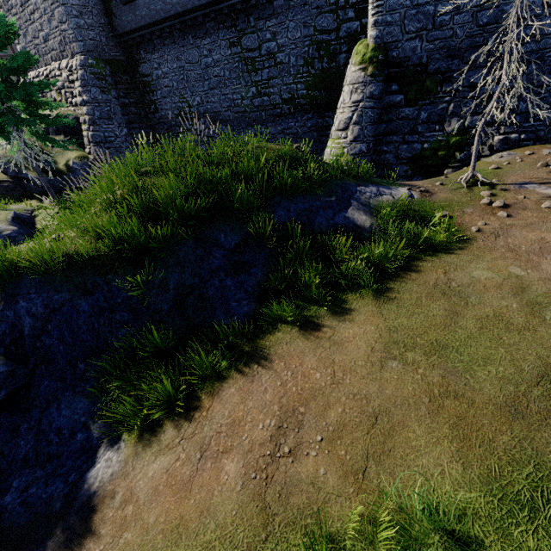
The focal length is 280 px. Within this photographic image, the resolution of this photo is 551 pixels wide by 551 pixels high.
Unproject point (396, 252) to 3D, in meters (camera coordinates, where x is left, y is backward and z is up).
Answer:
(-3.14, -7.15, 0.59)

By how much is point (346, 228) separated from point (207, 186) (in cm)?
405

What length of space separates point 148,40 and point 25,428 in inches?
1015

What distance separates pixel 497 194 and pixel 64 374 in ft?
42.2

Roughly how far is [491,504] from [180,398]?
16.1 ft

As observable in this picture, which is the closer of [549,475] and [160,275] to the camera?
[549,475]

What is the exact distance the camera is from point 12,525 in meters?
4.21

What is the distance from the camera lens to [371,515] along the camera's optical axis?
329 cm

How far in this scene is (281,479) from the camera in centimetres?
399

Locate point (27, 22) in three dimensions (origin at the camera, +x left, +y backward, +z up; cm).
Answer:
(1897, -2111, 1936)

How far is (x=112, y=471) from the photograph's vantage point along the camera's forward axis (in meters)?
4.55

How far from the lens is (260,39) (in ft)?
55.9

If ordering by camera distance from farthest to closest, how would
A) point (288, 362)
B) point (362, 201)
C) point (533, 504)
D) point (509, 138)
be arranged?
point (509, 138)
point (362, 201)
point (288, 362)
point (533, 504)

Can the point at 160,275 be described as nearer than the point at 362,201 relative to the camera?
Yes

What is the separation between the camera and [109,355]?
591 cm

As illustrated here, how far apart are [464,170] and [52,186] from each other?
86.5ft

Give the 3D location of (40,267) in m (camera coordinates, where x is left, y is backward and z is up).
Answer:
(4.99, -5.84, 0.17)

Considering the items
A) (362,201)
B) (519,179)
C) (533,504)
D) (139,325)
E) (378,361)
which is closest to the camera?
(533,504)

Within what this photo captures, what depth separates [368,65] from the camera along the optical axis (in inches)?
477

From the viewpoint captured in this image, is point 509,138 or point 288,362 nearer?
point 288,362

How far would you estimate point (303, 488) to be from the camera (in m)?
3.85

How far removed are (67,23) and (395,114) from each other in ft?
75.7

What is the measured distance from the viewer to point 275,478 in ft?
13.2
